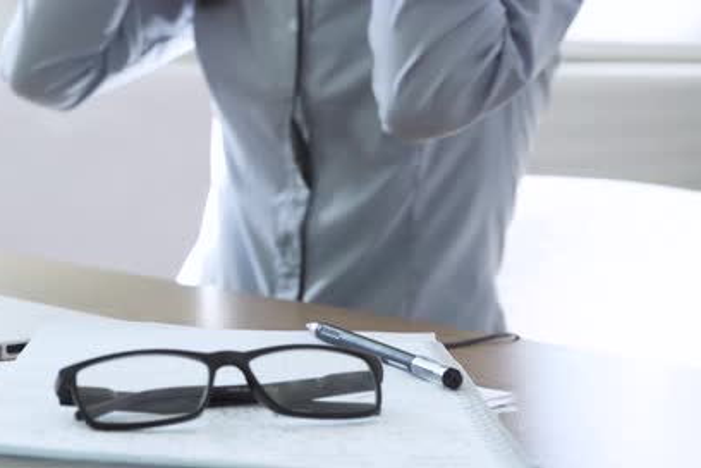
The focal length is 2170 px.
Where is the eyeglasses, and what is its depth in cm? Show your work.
Pixel: (196, 389)
Endpoints: (55, 389), (382, 375)
Size in pixels = √((382 - 55)² + (389 - 375)²) = 327 px
Real size ≈ 13.8 cm
Depth = focal length × real size / size in pixels = 2170 × 13.8 / 327 = 91.6 cm
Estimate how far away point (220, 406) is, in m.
0.906
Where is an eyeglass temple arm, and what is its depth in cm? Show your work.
Pixel: (222, 396)
Endpoints: (88, 406), (370, 386)
Size in pixels = √((370 - 88)² + (406 - 386)²) = 283 px
Real size ≈ 11.8 cm
Depth = focal length × real size / size in pixels = 2170 × 11.8 / 283 = 90.5 cm
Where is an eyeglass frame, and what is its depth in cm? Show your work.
Pixel: (225, 396)
Endpoints: (54, 389), (384, 375)
Size in pixels = √((384 - 54)² + (389 - 375)²) = 330 px
Real size ≈ 13.7 cm
Depth = focal length × real size / size in pixels = 2170 × 13.7 / 330 = 90.1 cm
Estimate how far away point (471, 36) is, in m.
1.639
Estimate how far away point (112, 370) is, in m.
0.917
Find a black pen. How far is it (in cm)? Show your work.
Pixel: (389, 355)
Endpoints: (308, 324), (461, 381)
Size in pixels = √((461 - 308)² + (381 - 324)²) = 163 px
Real size ≈ 7.8 cm
Depth = focal length × real size / size in pixels = 2170 × 7.8 / 163 = 103.8 cm
